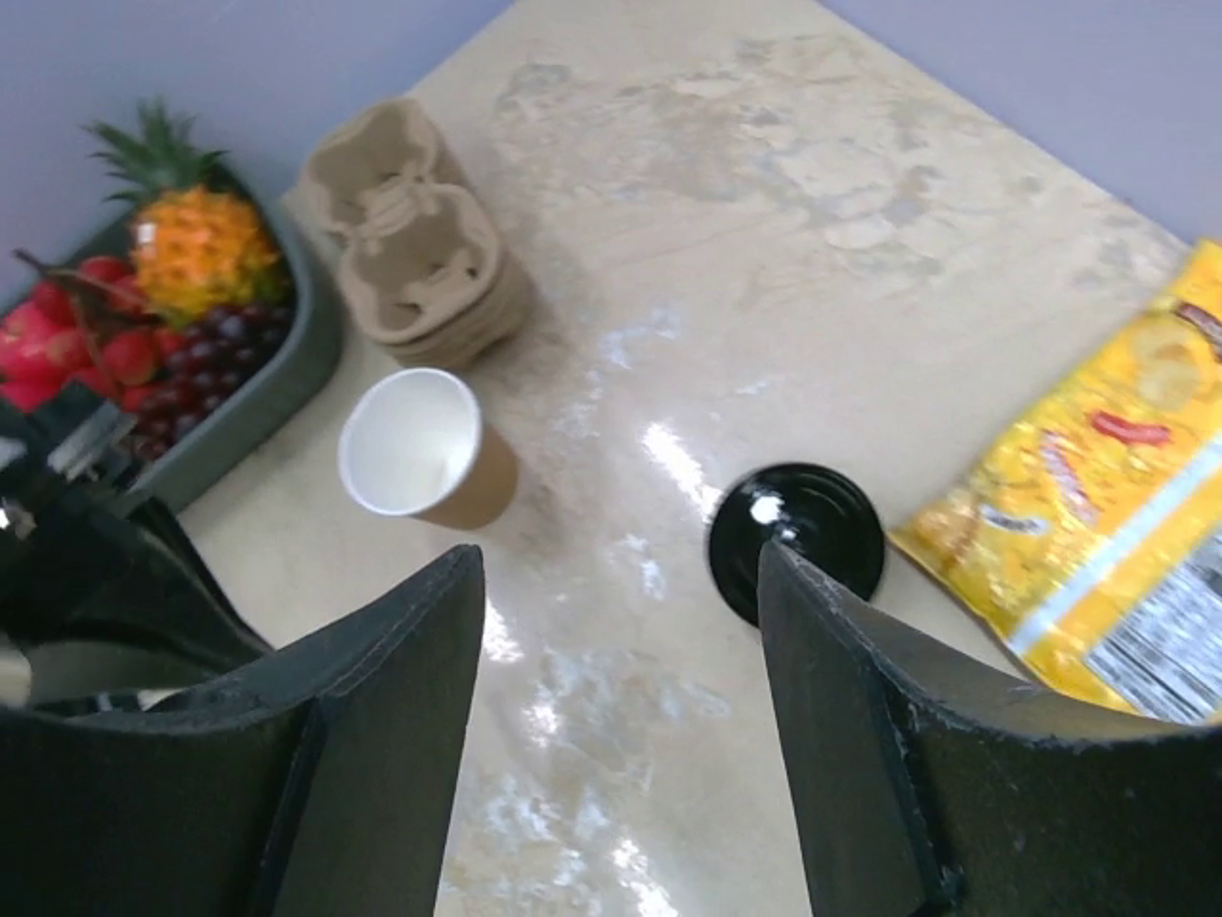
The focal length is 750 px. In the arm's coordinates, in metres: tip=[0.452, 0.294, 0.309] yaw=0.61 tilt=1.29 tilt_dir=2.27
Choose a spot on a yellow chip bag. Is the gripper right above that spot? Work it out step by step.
Yellow chip bag: pixel (1079, 535)
Spot straight below the gripper: (775, 702)
Error right in the image ≈ 0.156 m
Error up in the image ≈ 0.071 m
Image right, in the arm's axes = (cos(yaw), sin(yaw)) = (cos(0.61), sin(0.61)) = (0.820, 0.573)
Image up, in the arm's axes = (-sin(yaw), cos(yaw)) = (-0.573, 0.820)
Move = error right × image right + error up × image up = 0.156 × (0.820, 0.573) + 0.071 × (-0.573, 0.820) = (0.087, 0.148) m
Goal = tip + move = (0.452, 0.294) + (0.087, 0.148) = (0.539, 0.442) m
Length of the move = √(0.087² + 0.148²) = 0.172 m
Lined up (within 0.02 m)? 0.172 ≥ 0.02, so no
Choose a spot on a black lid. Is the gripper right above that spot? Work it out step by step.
Black lid: pixel (808, 507)
Spot straight below the gripper: (775, 702)
Error right in the image ≈ 0.029 m
Error up in the image ≈ 0.093 m
Image right, in the arm's axes = (cos(yaw), sin(yaw)) = (cos(0.61), sin(0.61)) = (0.820, 0.573)
Image up, in the arm's axes = (-sin(yaw), cos(yaw)) = (-0.573, 0.820)
Move = error right × image right + error up × image up = 0.029 × (0.820, 0.573) + 0.093 × (-0.573, 0.820) = (-0.030, 0.093) m
Goal = tip + move = (0.452, 0.294) + (-0.030, 0.093) = (0.422, 0.387) m
Length of the move = √((-0.030)² + 0.093²) = 0.098 m
Lined up (within 0.02 m)? 0.098 ≥ 0.02, so no
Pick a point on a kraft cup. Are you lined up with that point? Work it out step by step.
Kraft cup: pixel (422, 457)
Spot straight below the gripper: (775, 702)
Error right in the image ≈ -0.203 m
Error up in the image ≈ 0.148 m
Image right, in the arm's axes = (cos(yaw), sin(yaw)) = (cos(0.61), sin(0.61)) = (0.820, 0.573)
Image up, in the arm's axes = (-sin(yaw), cos(yaw)) = (-0.573, 0.820)
Move = error right × image right + error up × image up = -0.203 × (0.820, 0.573) + 0.148 × (-0.573, 0.820) = (-0.251, 0.005) m
Goal = tip + move = (0.452, 0.294) + (-0.251, 0.005) = (0.201, 0.299) m
Length of the move = √((-0.251)² + 0.005²) = 0.251 m
Lined up (within 0.02 m)? 0.251 ≥ 0.02, so no
